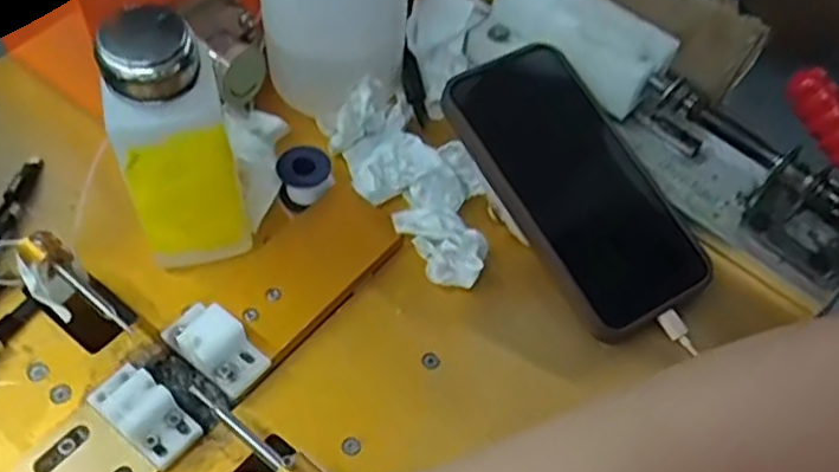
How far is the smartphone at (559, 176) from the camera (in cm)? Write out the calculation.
Edge pixels: (483, 63), (660, 315)
Physical size parallel to the image plane ~ 16.3 cm
Apparent size = sqrt((660 - 483)**2 + (315 - 63)**2) = 308 px
Focal length ~ 750 px
Depth = focal length * physical size / apparent size = 750 * 16.3 / 308 = 39.7 cm
